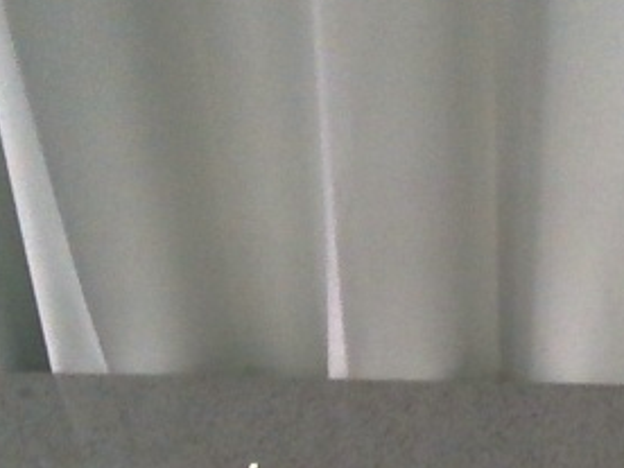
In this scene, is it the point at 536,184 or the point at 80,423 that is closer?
the point at 536,184

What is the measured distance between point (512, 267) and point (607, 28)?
0.561ft

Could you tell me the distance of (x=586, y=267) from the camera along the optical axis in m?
0.566

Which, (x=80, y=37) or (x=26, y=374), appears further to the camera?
(x=26, y=374)

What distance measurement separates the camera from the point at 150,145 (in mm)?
594

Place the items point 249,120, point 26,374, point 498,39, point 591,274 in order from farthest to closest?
point 26,374
point 249,120
point 591,274
point 498,39

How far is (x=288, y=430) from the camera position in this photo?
583 mm

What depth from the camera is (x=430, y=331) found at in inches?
23.98

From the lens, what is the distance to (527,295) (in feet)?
1.961

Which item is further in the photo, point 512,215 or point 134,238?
point 134,238

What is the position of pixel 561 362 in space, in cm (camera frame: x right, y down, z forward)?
(17.2, 8.8, 60.3)

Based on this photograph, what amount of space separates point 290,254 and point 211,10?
6.59 inches

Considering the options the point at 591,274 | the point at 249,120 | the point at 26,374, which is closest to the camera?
the point at 591,274

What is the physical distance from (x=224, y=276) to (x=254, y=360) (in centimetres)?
7.3

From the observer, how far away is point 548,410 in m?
0.571

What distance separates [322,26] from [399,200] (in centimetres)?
11.4

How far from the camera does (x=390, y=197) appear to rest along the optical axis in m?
0.564

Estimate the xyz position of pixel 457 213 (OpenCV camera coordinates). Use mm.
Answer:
(93, -13, 572)

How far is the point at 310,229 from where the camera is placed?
62.1 cm

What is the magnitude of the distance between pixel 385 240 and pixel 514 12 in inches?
6.26

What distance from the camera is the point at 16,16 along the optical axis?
0.545 m

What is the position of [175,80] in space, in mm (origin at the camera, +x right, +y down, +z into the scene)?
(-81, -93, 587)

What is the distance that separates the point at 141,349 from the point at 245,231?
113mm
